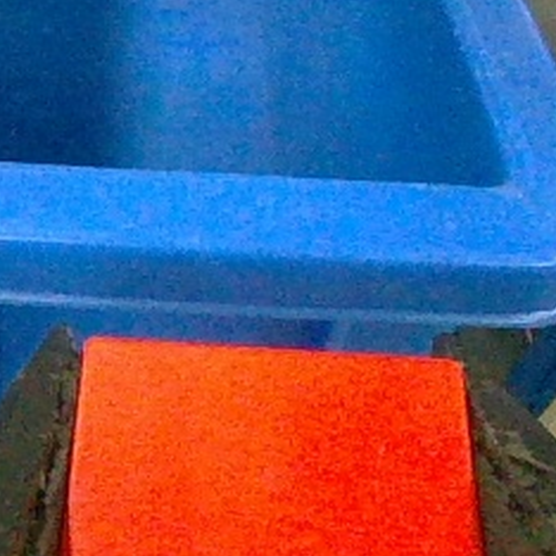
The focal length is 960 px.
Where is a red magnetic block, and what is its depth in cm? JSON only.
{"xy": [272, 533], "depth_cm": 7.3}
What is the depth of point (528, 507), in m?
0.070
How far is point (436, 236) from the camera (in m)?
0.145
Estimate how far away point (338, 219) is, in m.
0.147
